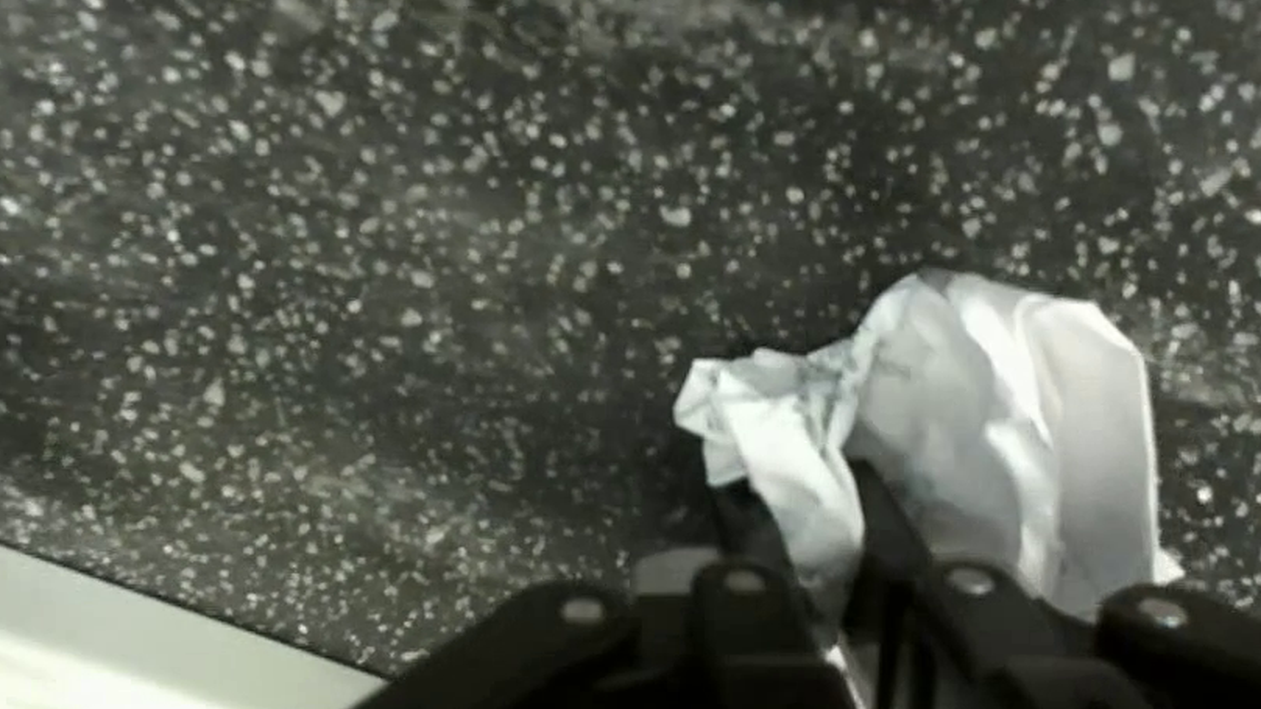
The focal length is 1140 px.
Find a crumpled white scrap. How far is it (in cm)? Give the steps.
Position in the image: (1015, 413)
Edges: (687, 430), (1155, 451)
Apparent size = √((1155 - 687)² + (451 - 430)²) = 468 px
Actual size ≈ 6.5 cm
Depth = focal length × actual size / apparent size = 1140 × 6.5 / 468 = 15.8 cm
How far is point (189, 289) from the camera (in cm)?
18.2
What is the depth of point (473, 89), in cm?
15.6
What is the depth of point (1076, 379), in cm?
15.3
